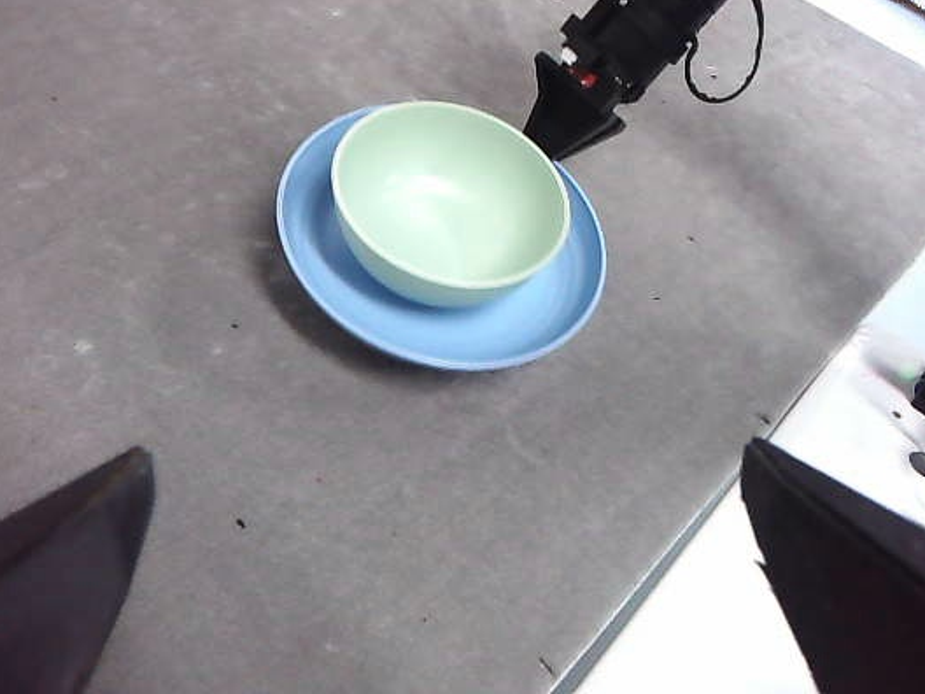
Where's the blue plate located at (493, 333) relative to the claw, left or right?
Right, as far as I can tell.
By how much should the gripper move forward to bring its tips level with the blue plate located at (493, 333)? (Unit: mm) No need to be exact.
Roughly 335 mm ahead of the tips.
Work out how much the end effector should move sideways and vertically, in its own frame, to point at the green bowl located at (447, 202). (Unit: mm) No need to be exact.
Move 4 mm to the left and 70 mm down.
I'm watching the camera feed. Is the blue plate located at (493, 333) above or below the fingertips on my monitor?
In the picture, the blue plate located at (493, 333) is above the fingertips.
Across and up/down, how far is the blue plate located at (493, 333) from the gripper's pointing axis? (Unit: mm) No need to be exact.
Aligning the claw with the blue plate located at (493, 333) in the end effector's frame takes 24 mm to the right and 132 mm down.
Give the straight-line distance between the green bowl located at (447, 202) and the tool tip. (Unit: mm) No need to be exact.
approx 416 mm
